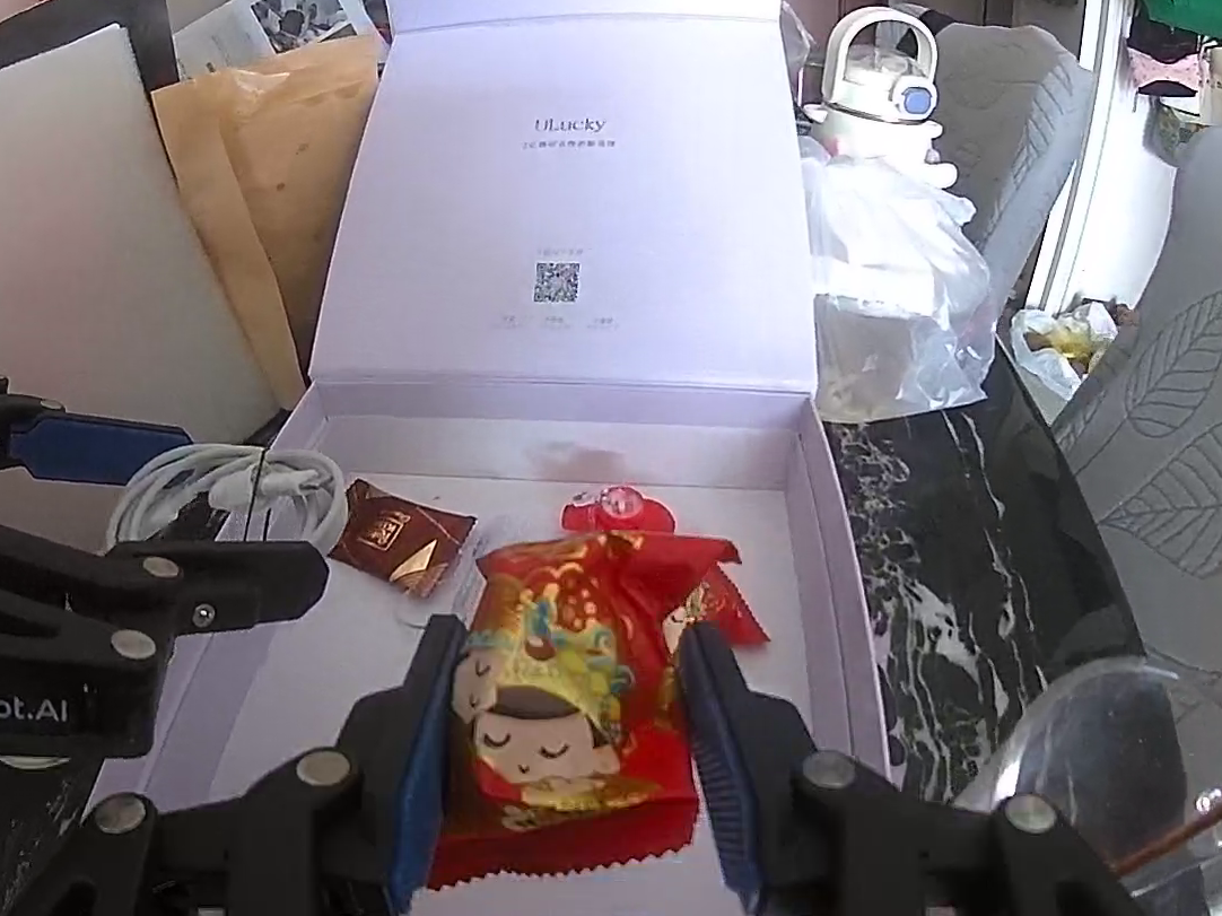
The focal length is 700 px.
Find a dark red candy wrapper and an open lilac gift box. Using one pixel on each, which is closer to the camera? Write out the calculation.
Dark red candy wrapper: pixel (401, 537), depth ~ 28.7 cm
Open lilac gift box: pixel (830, 565), depth ~ 23.2 cm
Compare the depths: 23.2 < 28.7
Closer: open lilac gift box
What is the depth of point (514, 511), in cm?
31.2
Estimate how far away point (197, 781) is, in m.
0.203
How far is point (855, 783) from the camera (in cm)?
7.2
